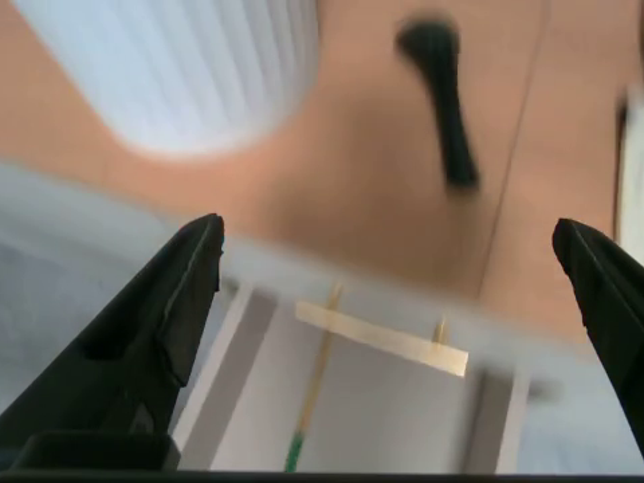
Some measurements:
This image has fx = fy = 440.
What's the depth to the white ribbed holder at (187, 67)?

0.223 m

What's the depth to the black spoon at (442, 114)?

0.286 m

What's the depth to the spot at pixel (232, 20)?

0.213 m

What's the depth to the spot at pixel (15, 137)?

0.307 m

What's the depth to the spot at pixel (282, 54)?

0.255 m

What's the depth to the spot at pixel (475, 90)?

0.306 m

